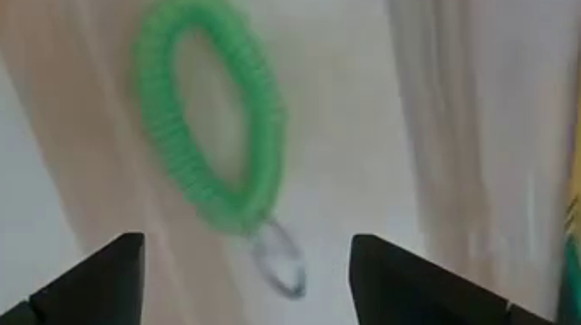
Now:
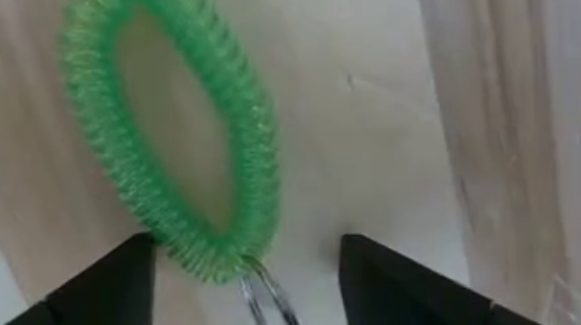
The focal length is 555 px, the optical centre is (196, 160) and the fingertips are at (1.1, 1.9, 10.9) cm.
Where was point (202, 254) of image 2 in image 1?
[223, 212]
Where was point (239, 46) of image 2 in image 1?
[264, 56]
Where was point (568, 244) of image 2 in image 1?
[486, 194]
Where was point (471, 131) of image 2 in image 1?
[421, 114]
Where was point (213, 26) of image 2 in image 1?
[247, 39]
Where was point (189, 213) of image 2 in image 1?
[216, 182]
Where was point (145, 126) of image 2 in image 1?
[188, 114]
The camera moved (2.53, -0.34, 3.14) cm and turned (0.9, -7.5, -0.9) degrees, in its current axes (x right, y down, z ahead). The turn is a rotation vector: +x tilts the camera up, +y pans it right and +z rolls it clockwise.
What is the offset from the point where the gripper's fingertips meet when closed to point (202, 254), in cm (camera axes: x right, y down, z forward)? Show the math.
In image 1: (223, 212)
Lens distortion: small
Corrected for the turn = (223, 212) rotated by (-0.9, 7.5, 0.9) degrees = (296, 223)
Disparity in x = 296 − 202 = 94 px
Pixels from centre = 296 − 196 = 100 px
Depth = (focal length × move right − pixels from centre × move ahead) ÷ disparity = (555 × 2.53 − 100 × 3.14) ÷ 94 = (1404.15 − 314) ÷ 94 = 1090.15 ÷ 94 = 11.6 cm
Right of the camera = (x − centre x) × depth ÷ focal length = (202 − 196) × 11.6 ÷ 555 = 0.1 cm
Down from the camera = (y − centre y) × depth ÷ focal length = (254 − 160) × 11.6 ÷ 555 = 2.0 cm
From the fingertips = (right, down, depth) − fingertips = (0.1, 2.0, 11.6) − (1.1, 1.9, 10.9) = (-1.0, 0.1, 0.7) cm
Is that point where the fingertips would close? maybe
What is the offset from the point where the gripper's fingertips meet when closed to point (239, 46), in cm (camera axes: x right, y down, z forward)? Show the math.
In image 1: (264, 56)
Lens distortion: small
Corrected for the turn = (264, 56) rotated by (-0.9, 7.5, 0.9) degrees = (341, 64)
Disparity in x = 341 − 239 = 102 px
Pixels from centre = 341 − 196 = 145 px
Depth = (focal length × move right − pixels from centre × move ahead) ÷ disparity = (555 × 2.53 − 145 × 3.14) ÷ 102 = (1404.15 − 455.3) ÷ 102 = 948.85 ÷ 102 = 9.3 cm
Right of the camera = (x − centre x) × depth ÷ focal length = (239 − 196) × 9.3 ÷ 555 = 0.7 cm
Down from the camera = (y − centre y) × depth ÷ focal length = (46 − 160) × 9.3 ÷ 555 = -1.9 cm
From the fingertips = (right, down, depth) − fingertips = (0.7, -1.9, 9.3) − (1.1, 1.9, 10.9) = (-0.4, -3.8, -1.6) cm
Is that point where the fingertips would close? no
